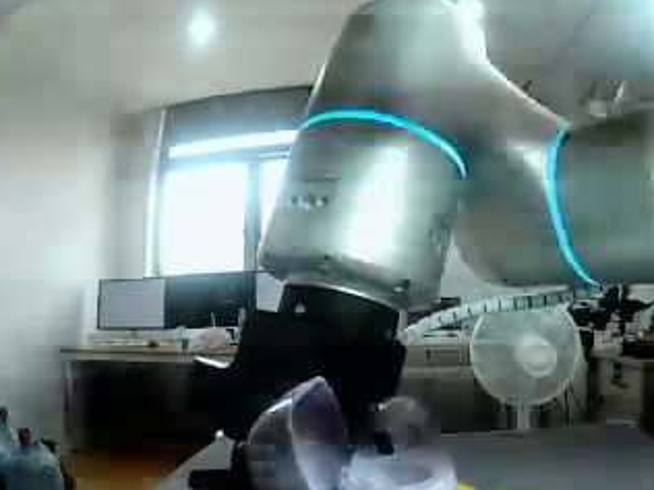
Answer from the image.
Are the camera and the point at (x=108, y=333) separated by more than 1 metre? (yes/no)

Yes

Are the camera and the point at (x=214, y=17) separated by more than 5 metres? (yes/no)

No

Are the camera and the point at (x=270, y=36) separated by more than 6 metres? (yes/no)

No

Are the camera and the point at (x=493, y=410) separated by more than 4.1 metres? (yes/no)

No

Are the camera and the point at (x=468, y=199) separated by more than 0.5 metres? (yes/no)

No

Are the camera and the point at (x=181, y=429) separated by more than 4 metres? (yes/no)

No

